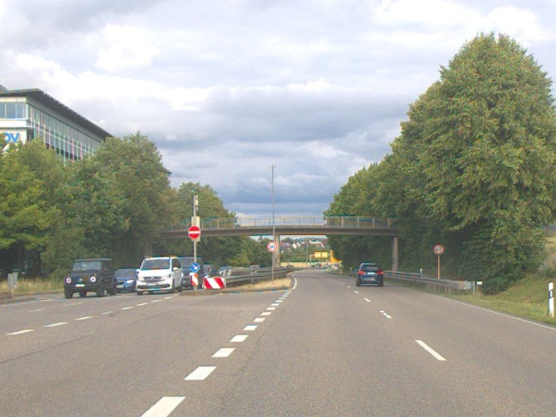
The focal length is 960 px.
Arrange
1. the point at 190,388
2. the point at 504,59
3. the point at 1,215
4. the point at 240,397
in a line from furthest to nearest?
1. the point at 1,215
2. the point at 504,59
3. the point at 190,388
4. the point at 240,397

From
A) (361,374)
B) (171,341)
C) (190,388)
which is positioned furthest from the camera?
(171,341)

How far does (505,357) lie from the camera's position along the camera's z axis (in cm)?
1560

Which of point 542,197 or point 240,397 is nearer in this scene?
point 240,397

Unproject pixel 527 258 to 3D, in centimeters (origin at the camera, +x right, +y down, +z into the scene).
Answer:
(1307, 247, 4945)

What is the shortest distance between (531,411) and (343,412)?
6.59 feet

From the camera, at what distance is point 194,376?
1294 centimetres

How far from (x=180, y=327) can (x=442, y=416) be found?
46.5 feet

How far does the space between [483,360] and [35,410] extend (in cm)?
774

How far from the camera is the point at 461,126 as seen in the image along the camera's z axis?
49.4 m

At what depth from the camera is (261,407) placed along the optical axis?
10095 mm

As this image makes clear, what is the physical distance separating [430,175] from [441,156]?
1276 mm

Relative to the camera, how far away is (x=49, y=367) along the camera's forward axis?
46.7 feet

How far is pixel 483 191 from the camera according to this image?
168ft

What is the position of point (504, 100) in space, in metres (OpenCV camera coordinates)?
(11.85, -5.41, 49.88)

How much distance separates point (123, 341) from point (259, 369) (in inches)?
214

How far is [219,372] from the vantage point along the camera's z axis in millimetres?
13429

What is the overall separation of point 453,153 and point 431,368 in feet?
122

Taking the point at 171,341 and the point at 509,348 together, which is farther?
the point at 171,341

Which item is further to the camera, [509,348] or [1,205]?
[1,205]

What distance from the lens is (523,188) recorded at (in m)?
49.4

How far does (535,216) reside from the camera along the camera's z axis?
49780 millimetres

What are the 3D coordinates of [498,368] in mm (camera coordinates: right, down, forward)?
(3226, 2237, 13777)
